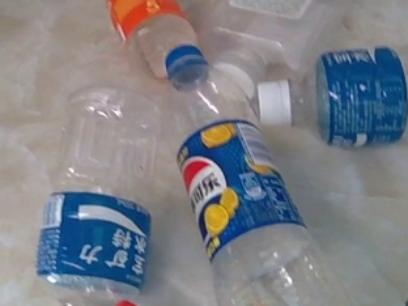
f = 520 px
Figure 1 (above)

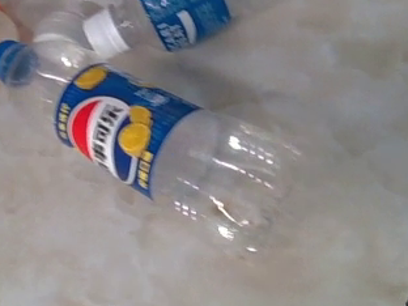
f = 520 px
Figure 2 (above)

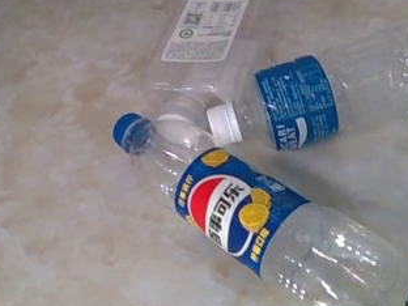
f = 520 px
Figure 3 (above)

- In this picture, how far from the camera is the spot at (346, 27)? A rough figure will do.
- 483 millimeters
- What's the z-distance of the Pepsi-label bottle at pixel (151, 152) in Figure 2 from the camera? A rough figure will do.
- 256 millimeters
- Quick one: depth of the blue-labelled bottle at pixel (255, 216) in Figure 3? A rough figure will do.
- 310 millimeters
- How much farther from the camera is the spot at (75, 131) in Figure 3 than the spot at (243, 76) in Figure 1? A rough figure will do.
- 119 millimeters
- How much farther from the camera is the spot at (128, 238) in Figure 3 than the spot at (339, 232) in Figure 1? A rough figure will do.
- 60 millimeters
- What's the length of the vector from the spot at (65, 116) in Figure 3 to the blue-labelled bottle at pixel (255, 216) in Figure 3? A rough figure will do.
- 263 millimeters
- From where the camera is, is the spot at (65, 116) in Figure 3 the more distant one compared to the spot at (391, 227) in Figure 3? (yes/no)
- Yes
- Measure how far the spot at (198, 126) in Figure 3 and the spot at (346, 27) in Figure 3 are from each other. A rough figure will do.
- 189 millimeters
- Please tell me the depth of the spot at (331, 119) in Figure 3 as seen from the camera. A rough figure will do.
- 370 millimeters
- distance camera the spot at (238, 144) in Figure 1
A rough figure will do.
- 307 millimeters
